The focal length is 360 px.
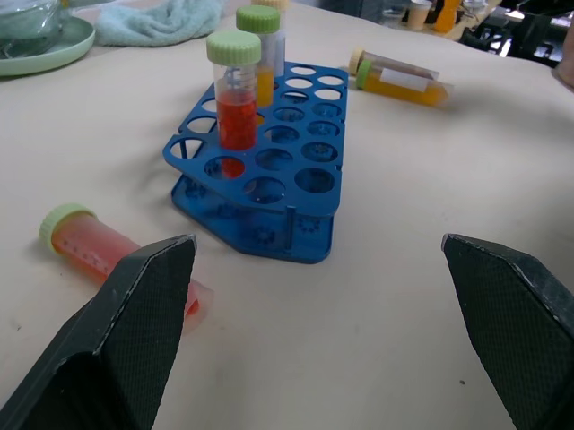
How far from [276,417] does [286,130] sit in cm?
20.8

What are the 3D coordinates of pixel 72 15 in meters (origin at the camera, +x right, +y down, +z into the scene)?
(-0.292, -0.271, 0.472)

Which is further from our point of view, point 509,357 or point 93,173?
point 93,173

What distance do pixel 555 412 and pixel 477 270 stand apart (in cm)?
3.1

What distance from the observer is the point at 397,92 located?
0.441 meters

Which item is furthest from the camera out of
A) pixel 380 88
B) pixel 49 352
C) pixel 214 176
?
pixel 380 88

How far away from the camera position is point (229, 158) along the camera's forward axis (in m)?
0.258

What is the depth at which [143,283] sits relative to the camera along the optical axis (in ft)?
0.227

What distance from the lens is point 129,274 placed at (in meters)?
0.070

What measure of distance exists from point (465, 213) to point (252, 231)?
17.6cm

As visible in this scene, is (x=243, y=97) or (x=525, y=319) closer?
(x=525, y=319)

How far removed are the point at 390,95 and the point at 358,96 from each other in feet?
0.139

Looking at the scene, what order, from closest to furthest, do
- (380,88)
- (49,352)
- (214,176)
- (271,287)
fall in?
(49,352), (271,287), (214,176), (380,88)

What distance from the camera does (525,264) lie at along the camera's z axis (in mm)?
71

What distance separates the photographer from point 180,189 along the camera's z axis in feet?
0.937

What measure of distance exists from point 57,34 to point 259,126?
36.7 centimetres

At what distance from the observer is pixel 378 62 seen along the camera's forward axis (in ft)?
1.472

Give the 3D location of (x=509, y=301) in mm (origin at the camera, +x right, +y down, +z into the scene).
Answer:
(45, 17, 71)

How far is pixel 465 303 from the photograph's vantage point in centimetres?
9.0

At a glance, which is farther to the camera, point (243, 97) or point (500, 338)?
point (243, 97)

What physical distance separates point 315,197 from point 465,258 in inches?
5.58

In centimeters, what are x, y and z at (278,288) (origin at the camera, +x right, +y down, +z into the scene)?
(-0.6, 4.5, 22.3)

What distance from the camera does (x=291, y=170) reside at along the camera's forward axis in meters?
0.247
